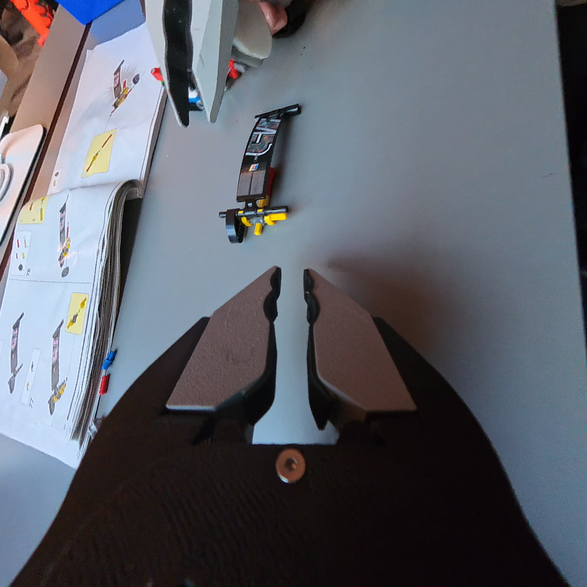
Prompt: The open white instruction booklet @ (63, 254) closer than the point at (368, 37)?
Response: No.

Prompt: Work out how far the small red pin @ (104, 382) is from the camera's viewpoint.
Response: 21.4 centimeters.

Prompt: Measured from the camera, is the point at (445, 138) farther than the small blue pin @ (109, 359)?
Response: No.

Prompt: Tell me the distance from the viewpoint to the point at (10, 66).
Response: 33.8 centimeters.

Prompt: How far does the camera sit from the point at (426, 453)?
Response: 5.5 centimeters.

Prompt: how far away is the point at (357, 535) from the camera in this shot
Response: 4.1 centimeters.

Prompt: I want to know how far the small red pin @ (104, 382) is from the small blue pin @ (109, 359).
Response: 2.0 centimeters.

Prompt: Could you estimate how far the point at (503, 388) is from the camera?
Response: 11.6 centimeters.

